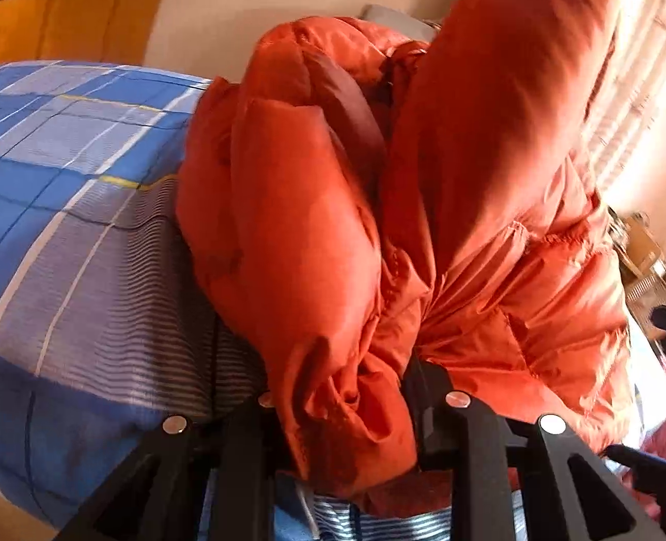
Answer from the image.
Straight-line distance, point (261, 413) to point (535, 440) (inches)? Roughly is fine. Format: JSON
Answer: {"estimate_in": 3}
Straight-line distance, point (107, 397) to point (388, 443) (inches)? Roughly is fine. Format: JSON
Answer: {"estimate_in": 4}
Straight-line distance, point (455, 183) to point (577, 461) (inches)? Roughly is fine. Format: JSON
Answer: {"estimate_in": 3}
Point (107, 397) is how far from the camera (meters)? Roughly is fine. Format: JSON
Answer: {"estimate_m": 0.10}
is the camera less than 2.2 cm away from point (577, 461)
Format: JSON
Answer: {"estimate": false}
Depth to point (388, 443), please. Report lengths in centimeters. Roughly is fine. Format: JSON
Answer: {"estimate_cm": 7}
